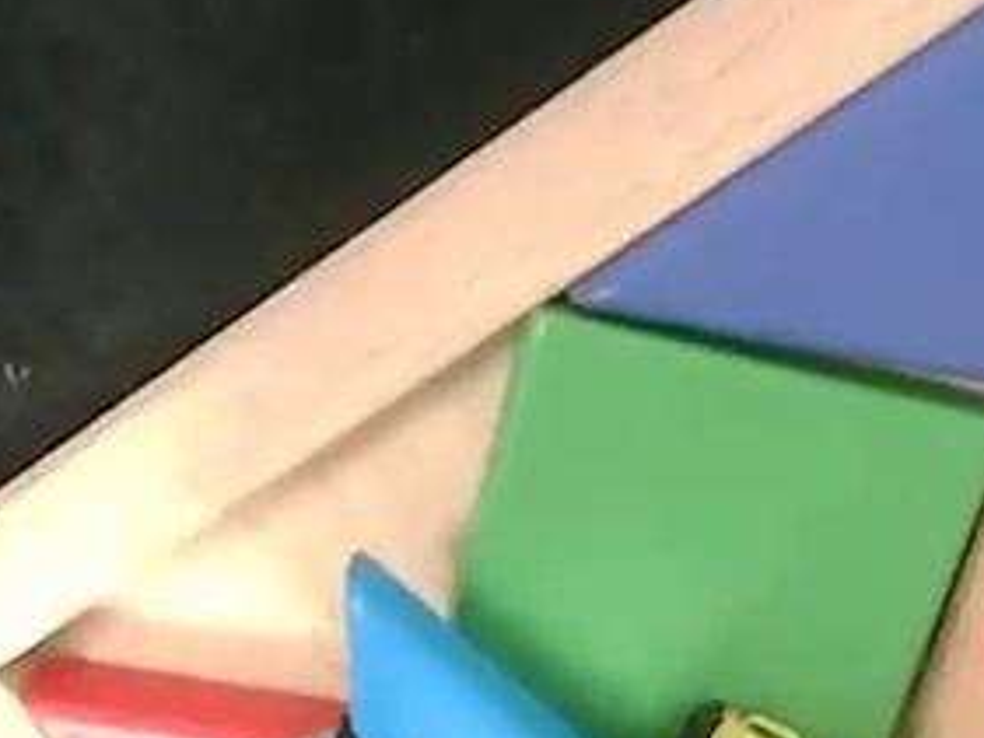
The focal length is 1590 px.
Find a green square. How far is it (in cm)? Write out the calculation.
Pixel: (709, 522)
Edges: (474, 514), (940, 611)
Apparent size = √((940 − 474)² + (611 − 514)²) = 476 px
True size ≈ 3.6 cm
Distance from the camera = focal length × true size ÷ apparent size = 1590 × 3.6 ÷ 476 = 12.0 cm
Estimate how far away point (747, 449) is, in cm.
11.7
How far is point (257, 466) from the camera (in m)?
0.119
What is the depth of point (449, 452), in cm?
12.0
